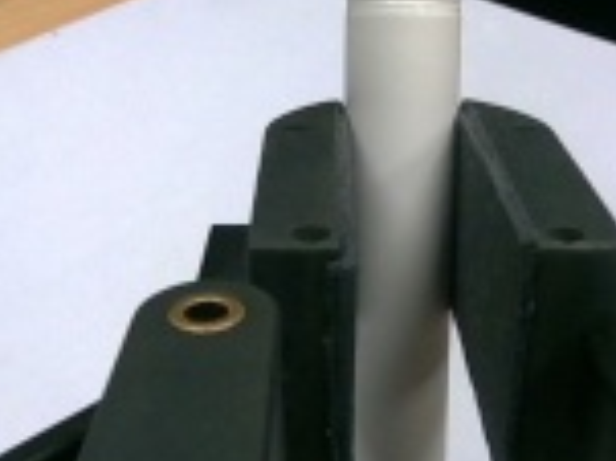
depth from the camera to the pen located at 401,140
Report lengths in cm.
About 9.2 cm.
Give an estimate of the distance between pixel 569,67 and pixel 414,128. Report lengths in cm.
About 39.0 cm.
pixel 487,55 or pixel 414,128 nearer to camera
Pixel 414,128.
